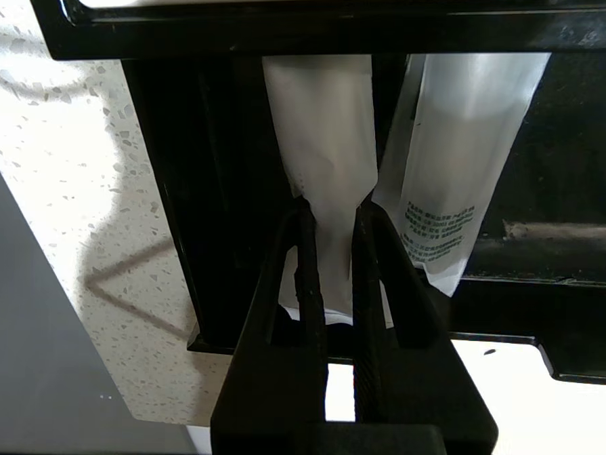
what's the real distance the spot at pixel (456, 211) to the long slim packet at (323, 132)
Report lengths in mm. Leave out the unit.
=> 51
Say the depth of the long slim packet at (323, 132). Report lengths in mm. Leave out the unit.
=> 118
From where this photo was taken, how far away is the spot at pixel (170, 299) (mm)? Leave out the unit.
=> 239
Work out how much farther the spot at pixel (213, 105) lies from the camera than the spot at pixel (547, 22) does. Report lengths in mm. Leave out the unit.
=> 74
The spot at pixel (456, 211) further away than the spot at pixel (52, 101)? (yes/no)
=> no
